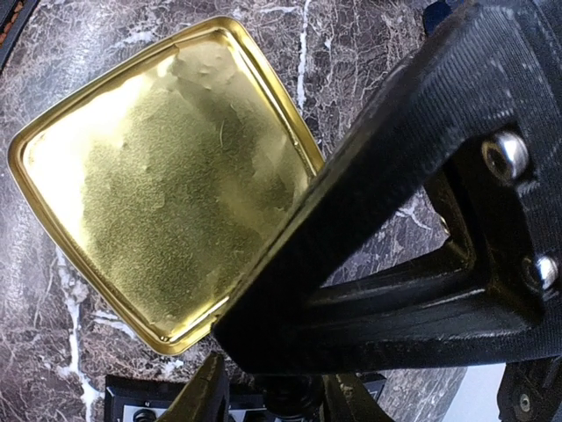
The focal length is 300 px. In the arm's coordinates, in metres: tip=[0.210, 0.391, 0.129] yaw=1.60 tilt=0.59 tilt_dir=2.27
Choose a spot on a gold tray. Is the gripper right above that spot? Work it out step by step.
Gold tray: pixel (164, 171)
Spot straight below the gripper: (274, 364)
Offset right in the picture ≈ -0.017 m
Offset up in the picture ≈ 0.070 m
Picture right, in the arm's axes = (cos(yaw), sin(yaw)) = (cos(1.60), sin(1.60)) = (-0.029, 1.000)
Picture up, in the arm's axes = (-sin(yaw), cos(yaw)) = (-1.000, -0.029)
Move = offset right × picture right + offset up × picture up = -0.017 × (-0.029, 1.000) + 0.070 × (-1.000, -0.029) = (-0.070, -0.019) m
Goal = tip + move = (0.210, 0.391) + (-0.070, -0.019) = (0.140, 0.372) m
Distance to move = √((-0.070)² + (-0.019)²) = 0.073 m
Lined up (within 0.02 m)? 0.073 ≥ 0.02, so no
